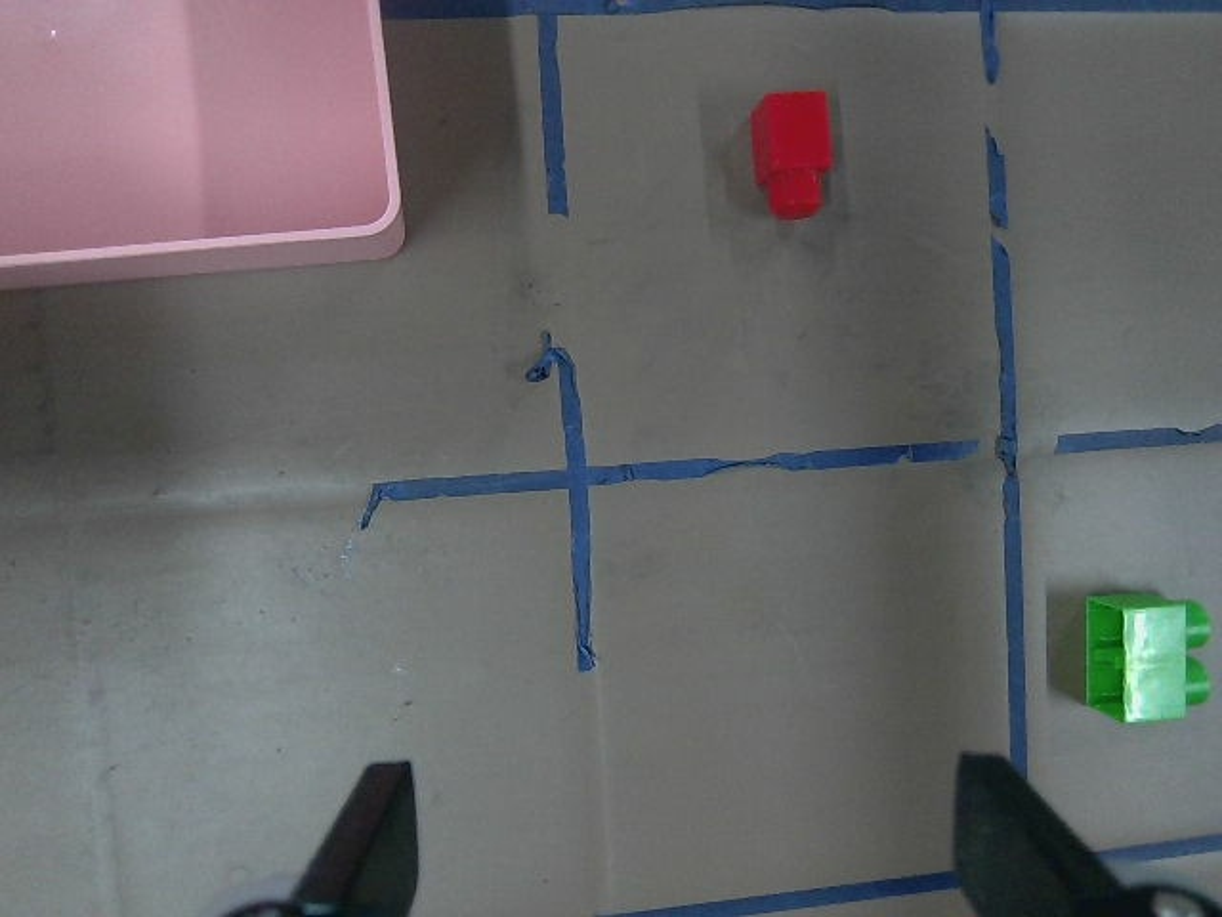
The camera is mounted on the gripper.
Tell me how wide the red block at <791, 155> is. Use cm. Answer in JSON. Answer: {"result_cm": 4.1}
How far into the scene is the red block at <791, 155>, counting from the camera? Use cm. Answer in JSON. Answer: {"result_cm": 43.2}
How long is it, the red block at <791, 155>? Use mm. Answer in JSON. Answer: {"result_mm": 60}
